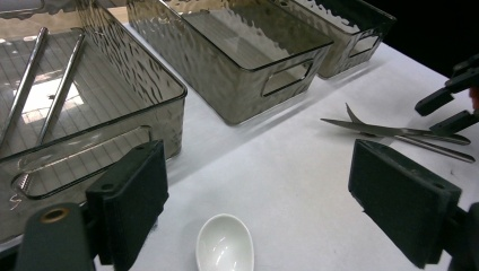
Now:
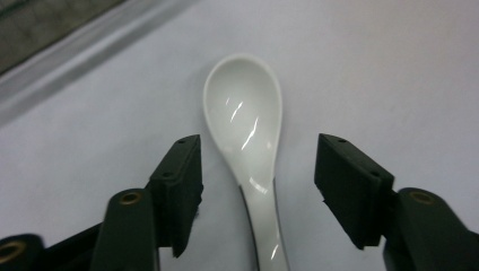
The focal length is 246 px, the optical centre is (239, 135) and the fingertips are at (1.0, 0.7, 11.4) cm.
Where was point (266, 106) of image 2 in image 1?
[243, 252]
